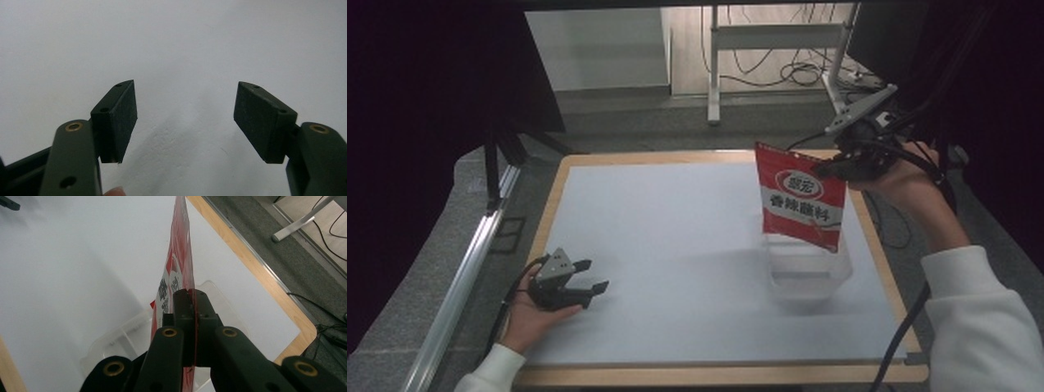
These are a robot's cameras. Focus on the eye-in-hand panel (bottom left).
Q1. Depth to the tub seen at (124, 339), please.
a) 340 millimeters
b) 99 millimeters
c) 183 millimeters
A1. a

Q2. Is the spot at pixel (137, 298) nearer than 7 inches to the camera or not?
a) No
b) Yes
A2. a

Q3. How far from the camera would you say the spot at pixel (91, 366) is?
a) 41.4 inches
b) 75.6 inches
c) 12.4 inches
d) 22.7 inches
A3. c

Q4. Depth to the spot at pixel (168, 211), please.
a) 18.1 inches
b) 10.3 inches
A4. a

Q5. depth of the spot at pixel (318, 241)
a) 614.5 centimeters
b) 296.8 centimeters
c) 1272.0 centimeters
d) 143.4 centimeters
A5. d

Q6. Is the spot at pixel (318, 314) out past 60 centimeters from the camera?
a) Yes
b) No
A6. a

